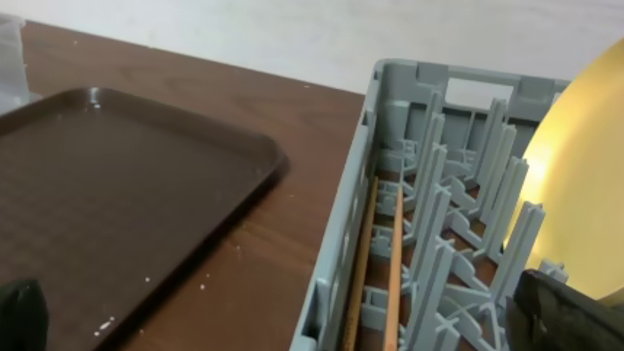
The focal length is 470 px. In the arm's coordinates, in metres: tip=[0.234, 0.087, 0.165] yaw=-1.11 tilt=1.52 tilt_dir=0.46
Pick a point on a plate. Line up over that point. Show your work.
Plate: pixel (623, 160)
Where the gripper would land: below the image
Error right in the image ≈ 0.215 m
Error up in the image ≈ 0.179 m
Image right, in the arm's axes = (cos(yaw), sin(yaw)) = (cos(-1.11), sin(-1.11)) = (0.445, -0.896)
Image up, in the arm's axes = (-sin(yaw), cos(yaw)) = (0.896, 0.445)
Move = error right · image right + error up · image up = 0.215 · (0.445, -0.896) + 0.179 · (0.896, 0.445) = (0.256, -0.113) m
Goal = tip + move = (0.234, 0.087) + (0.256, -0.113) = (0.490, -0.026) m
Length of the move = √(0.256² + (-0.113)²) = 0.280 m
Already lined up (within 0.02 m)? 0.280 ≥ 0.02, so no
